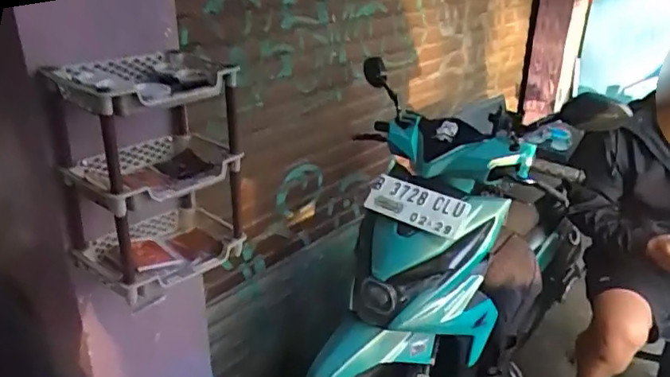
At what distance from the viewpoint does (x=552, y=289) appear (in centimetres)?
184.6

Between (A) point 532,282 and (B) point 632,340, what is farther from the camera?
(A) point 532,282

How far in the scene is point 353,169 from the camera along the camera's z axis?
1641 mm

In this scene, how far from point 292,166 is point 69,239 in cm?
72.4

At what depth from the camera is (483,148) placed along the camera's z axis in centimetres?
125.6

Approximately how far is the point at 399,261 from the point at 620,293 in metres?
0.578

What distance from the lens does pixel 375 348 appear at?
1302 mm

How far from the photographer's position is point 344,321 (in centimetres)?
148.3

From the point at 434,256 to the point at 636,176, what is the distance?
55.9 cm

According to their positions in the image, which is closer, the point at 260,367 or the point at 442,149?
the point at 442,149

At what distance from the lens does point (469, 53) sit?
1.719 meters

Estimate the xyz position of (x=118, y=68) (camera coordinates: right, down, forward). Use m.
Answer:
(-0.326, -0.180, 0.841)

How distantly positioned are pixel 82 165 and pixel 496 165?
83.9 centimetres

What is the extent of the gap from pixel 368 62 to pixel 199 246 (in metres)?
0.636

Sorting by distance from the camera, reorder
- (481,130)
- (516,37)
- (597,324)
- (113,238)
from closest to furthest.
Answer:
(113,238) → (481,130) → (597,324) → (516,37)

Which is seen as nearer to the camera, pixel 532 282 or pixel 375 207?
pixel 375 207

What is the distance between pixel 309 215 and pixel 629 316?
0.853m

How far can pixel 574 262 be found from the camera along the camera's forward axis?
1.911 meters

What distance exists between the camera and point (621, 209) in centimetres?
150.2

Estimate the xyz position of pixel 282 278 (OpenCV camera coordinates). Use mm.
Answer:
(-149, 255, 1575)

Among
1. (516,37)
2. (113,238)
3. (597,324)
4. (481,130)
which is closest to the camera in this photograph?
(113,238)

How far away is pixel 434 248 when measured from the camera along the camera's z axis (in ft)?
4.201

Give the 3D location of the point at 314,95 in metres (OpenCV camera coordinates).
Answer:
(-0.052, -0.239, 1.428)
